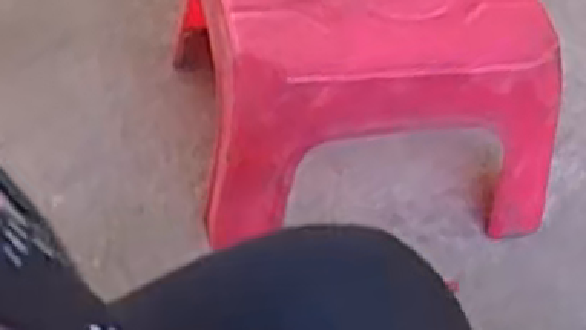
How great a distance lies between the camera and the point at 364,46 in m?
0.875

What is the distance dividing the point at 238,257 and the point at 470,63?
0.548 meters

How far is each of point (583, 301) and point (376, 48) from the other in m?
0.292

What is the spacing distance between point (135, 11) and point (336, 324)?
31.53 inches

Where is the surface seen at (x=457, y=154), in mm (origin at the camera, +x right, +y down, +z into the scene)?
(155, -10, 1038)

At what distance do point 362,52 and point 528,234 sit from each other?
0.254 meters

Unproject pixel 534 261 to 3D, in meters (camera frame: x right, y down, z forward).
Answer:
(0.215, 0.086, 0.981)

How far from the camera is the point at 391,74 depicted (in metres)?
0.867

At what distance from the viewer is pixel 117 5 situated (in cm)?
112.6

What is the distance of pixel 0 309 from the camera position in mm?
208

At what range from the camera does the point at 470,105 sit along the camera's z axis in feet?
2.870

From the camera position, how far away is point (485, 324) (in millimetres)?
933

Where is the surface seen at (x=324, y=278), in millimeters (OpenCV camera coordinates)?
(10, 37, 357)

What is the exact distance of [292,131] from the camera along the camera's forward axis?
89.2cm

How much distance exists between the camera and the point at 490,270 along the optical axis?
38.22 inches

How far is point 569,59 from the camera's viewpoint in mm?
1164
